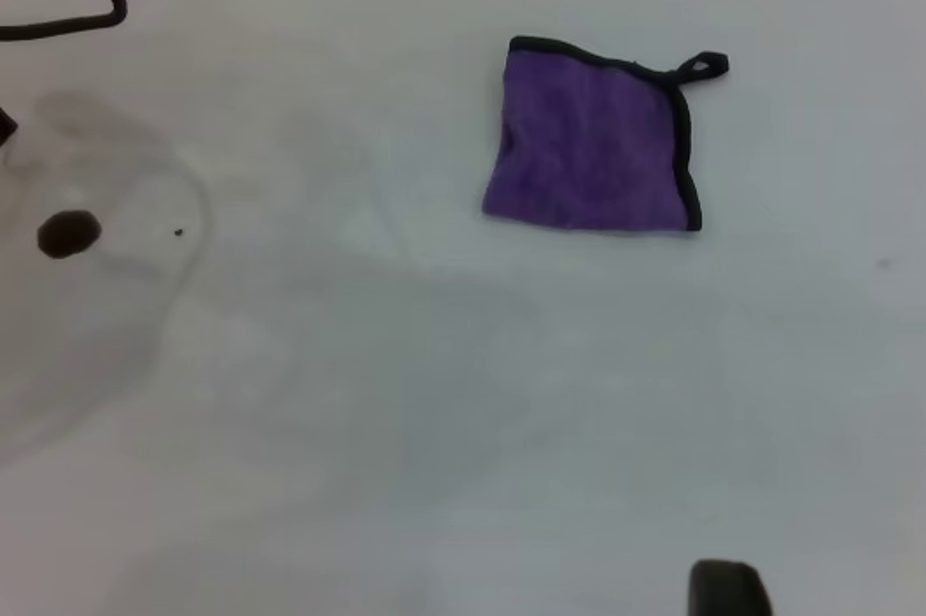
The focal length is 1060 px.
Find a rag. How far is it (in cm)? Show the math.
Location: (590, 140)
Endpoints: (501, 119), (691, 149)
Span in the image = sqrt((691 - 501)**2 + (149 - 119)**2) = 192 px
Real span ~ 10.6 cm
Depth = focal length * real span / span in the image = 1060 * 10.6 / 192 = 58.5 cm
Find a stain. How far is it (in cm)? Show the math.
Location: (70, 235)
Endpoints: (37, 234), (100, 234)
Span in the image = 100 - 37 = 63 px
Real span ~ 3.2 cm
Depth = focal length * real span / span in the image = 1060 * 3.2 / 63 = 53.8 cm
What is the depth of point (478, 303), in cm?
54.4
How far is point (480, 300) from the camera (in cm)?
54.5
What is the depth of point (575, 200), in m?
0.567
